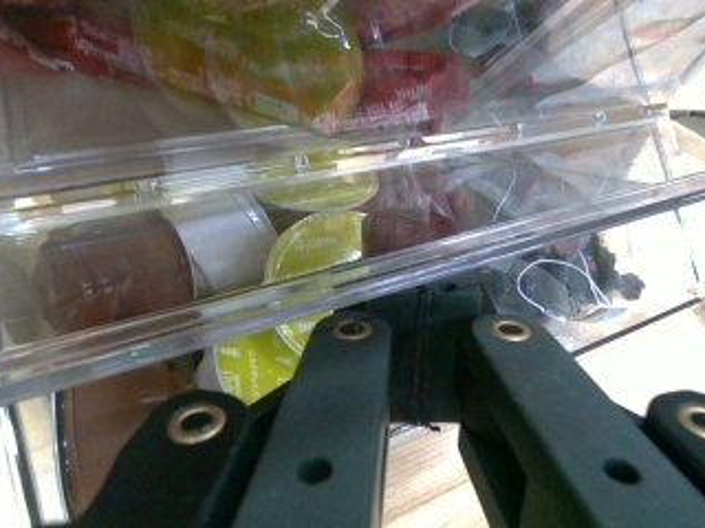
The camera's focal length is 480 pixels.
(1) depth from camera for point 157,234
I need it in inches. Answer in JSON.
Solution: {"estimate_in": 6.3}
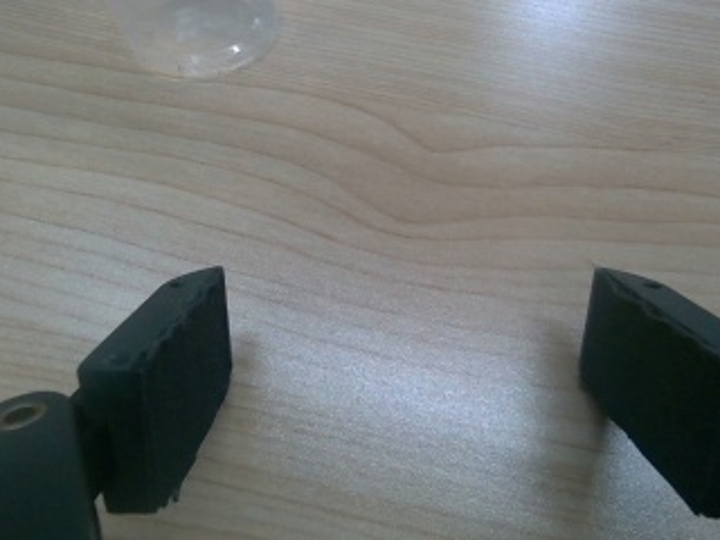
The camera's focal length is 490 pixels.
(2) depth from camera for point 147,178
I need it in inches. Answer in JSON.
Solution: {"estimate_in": 5.1}
